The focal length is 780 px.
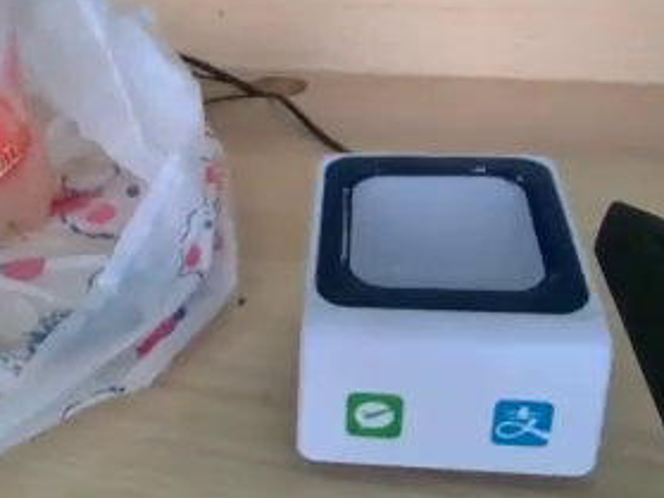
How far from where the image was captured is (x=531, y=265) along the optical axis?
0.28 meters

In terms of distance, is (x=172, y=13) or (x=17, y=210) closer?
(x=17, y=210)

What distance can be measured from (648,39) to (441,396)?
1.366 feet

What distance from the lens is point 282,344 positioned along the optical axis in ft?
1.09

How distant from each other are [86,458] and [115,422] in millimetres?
19

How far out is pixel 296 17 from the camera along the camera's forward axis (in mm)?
608

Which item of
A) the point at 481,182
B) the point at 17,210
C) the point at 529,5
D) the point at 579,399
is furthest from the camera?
the point at 529,5

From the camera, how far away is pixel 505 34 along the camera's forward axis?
1.937 ft

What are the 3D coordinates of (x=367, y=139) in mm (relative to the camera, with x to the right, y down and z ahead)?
(23, -72, 522)

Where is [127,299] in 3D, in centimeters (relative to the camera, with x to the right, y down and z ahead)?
(-8.9, 2.2, 33.4)

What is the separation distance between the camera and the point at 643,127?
0.53m

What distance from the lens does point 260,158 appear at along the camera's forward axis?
0.49 m

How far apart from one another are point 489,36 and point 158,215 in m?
0.34

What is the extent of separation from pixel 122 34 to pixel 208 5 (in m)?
0.23

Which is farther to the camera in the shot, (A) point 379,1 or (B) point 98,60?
(A) point 379,1

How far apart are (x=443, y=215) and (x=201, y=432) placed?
122 mm

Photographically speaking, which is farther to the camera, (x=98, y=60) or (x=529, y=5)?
(x=529, y=5)

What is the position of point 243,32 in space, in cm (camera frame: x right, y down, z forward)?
(-7.0, -17.1, 61.9)

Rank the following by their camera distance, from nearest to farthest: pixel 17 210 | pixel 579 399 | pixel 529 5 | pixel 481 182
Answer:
pixel 579 399
pixel 481 182
pixel 17 210
pixel 529 5

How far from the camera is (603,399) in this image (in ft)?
0.85

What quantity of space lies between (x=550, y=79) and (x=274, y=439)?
0.41m

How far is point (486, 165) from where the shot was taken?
323 millimetres

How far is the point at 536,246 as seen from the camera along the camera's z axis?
0.29 metres
